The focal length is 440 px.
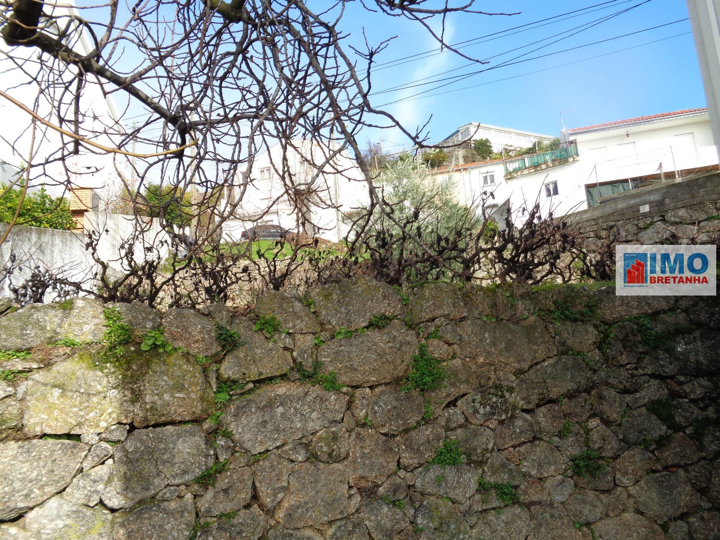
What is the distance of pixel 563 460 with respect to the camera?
2.86 meters

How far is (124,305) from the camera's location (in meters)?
2.18

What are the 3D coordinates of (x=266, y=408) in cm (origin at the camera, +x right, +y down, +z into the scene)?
(-49, 73, 234)

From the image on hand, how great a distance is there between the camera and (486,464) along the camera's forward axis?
8.90 ft

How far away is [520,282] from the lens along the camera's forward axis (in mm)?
3156

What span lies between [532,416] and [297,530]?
1.61 m

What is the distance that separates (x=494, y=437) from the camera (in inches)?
109

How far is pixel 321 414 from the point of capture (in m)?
2.45

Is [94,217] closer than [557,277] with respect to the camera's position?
No

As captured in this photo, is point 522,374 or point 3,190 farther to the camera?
point 522,374

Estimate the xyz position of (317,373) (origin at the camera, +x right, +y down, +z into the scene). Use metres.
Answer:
(-0.24, 0.58, 2.50)

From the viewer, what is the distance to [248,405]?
2.31m

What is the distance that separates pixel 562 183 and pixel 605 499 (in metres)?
19.7

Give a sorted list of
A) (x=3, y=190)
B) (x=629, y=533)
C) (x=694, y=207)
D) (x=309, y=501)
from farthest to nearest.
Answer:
(x=694, y=207)
(x=629, y=533)
(x=309, y=501)
(x=3, y=190)

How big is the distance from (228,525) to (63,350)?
1.15 meters

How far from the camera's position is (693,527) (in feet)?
9.52

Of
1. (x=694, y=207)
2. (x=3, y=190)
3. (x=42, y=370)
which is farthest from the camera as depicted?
(x=694, y=207)

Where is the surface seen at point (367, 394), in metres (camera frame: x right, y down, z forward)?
(0.04, 0.72, 2.57)

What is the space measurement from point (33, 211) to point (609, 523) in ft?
24.1

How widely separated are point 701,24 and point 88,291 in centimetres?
425

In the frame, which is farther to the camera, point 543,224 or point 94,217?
point 94,217

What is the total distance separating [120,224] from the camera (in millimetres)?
7824

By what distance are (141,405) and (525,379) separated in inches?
88.7
